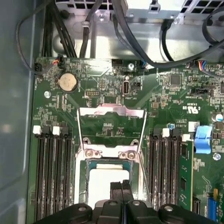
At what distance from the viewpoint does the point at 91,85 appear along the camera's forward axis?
0.697 ft

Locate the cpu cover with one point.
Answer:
[110,110]

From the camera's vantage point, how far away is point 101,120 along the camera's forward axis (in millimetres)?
210

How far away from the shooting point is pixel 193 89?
0.700 feet

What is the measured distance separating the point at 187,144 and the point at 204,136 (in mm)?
34

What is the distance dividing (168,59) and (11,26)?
0.169 meters

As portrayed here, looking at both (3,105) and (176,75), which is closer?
(3,105)

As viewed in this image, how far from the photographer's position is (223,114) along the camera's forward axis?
0.212 metres

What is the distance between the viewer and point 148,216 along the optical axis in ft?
0.297

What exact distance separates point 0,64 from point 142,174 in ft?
0.572

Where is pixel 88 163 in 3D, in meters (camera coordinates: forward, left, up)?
(0.201, 0.026, -0.056)

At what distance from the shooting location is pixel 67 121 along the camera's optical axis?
20.9cm

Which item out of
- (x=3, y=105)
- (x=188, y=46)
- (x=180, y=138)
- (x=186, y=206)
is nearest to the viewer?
(x=3, y=105)

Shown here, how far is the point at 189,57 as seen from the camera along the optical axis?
0.207 meters

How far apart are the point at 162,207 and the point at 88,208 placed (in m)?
0.042

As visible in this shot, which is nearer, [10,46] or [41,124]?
[10,46]

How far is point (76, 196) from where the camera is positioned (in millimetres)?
202

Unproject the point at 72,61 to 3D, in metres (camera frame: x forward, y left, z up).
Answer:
(0.214, 0.046, 0.059)
